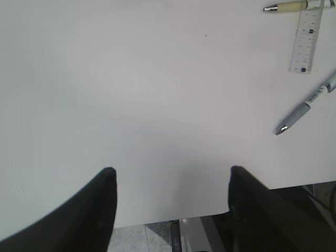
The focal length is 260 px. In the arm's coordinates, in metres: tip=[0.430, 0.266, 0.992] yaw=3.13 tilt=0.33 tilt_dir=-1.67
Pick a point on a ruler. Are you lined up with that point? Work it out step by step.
Ruler: at (307, 39)
Where the gripper would land: (165, 135)
Gap right in the image ≈ 0.189 m
Gap up in the image ≈ 0.130 m
Image right, in the arm's axes = (cos(yaw), sin(yaw)) = (cos(3.13), sin(3.13)) = (-1.000, 0.012)
Image up, in the arm's axes = (-sin(yaw), cos(yaw)) = (-0.012, -1.000)
Move = gap right × image right + gap up × image up = 0.189 × (-1.000, 0.012) + 0.130 × (-0.012, -1.000) = (-0.191, -0.128) m
Goal = tip + move = (0.430, 0.266) + (-0.191, -0.128) = (0.239, 0.138) m
Length of the move = √((-0.191)² + (-0.128)²) = 0.230 m
Lined up (within 0.02 m)? 0.230 ≥ 0.02, so no
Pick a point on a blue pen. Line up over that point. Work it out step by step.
Blue pen: at (307, 107)
Where the gripper would land: (165, 135)
Gap right in the image ≈ 0.188 m
Gap up in the image ≈ 0.039 m
Image right, in the arm's axes = (cos(yaw), sin(yaw)) = (cos(3.13), sin(3.13)) = (-1.000, 0.012)
Image up, in the arm's axes = (-sin(yaw), cos(yaw)) = (-0.012, -1.000)
Move = gap right × image right + gap up × image up = 0.188 × (-1.000, 0.012) + 0.039 × (-0.012, -1.000) = (-0.188, -0.037) m
Goal = tip + move = (0.430, 0.266) + (-0.188, -0.037) = (0.242, 0.229) m
Length of the move = √((-0.188)² + (-0.037)²) = 0.192 m
Already lined up (within 0.02 m)? 0.192 ≥ 0.02, so no
